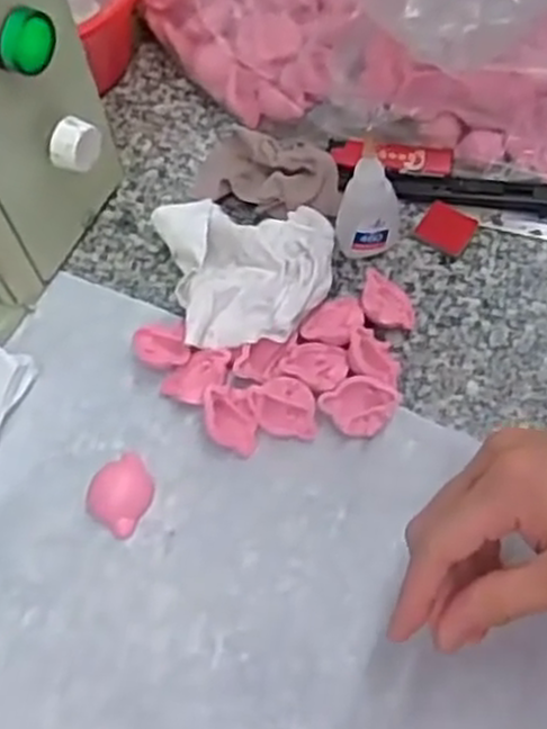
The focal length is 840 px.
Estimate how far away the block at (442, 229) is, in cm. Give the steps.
Opposite edges: (422, 217), (469, 242)
True size ≈ 3.1 cm
Size in the image = √((469 − 422)² + (242 − 217)²) = 53 px
Distance = focal length × true size / size in the image = 840 × 3.1 / 53 = 49.1 cm
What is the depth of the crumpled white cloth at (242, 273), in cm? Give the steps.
Opposite edges: (157, 232), (334, 232)
True size ≈ 9.3 cm
Size in the image = 334 − 157 = 177 px
Distance = focal length × true size / size in the image = 840 × 9.3 / 177 = 44.1 cm
